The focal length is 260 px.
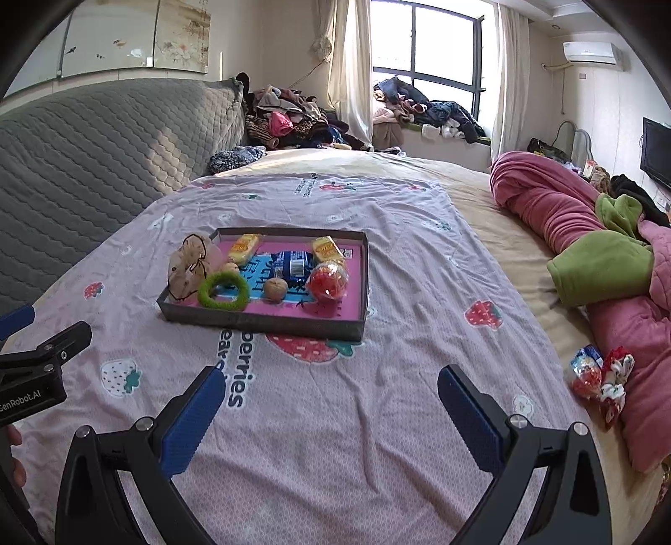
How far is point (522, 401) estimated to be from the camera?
21.7 cm

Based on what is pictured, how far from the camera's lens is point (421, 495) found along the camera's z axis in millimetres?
160

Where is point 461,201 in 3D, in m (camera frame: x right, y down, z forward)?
(0.444, -0.318, 0.768)

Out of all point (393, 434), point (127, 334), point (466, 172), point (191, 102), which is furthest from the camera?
point (466, 172)

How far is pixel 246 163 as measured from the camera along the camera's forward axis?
1181 millimetres

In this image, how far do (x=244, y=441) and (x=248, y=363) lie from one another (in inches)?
4.02

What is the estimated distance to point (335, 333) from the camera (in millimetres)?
309

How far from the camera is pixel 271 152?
1.453 m

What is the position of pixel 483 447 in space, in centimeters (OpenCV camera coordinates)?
(5.0, 5.1, 6.3)

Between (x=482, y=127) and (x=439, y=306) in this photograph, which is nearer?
(x=439, y=306)

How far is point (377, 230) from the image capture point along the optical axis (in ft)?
1.739

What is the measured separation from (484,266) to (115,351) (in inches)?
25.41

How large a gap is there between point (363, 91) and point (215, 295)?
252.5 centimetres

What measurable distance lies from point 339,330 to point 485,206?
2.532 feet

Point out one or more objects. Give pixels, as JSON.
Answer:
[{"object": "pink quilt", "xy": [554, 214]}]

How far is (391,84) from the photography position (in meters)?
2.142

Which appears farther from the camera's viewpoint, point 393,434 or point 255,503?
point 393,434

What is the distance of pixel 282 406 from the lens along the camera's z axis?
0.234 m
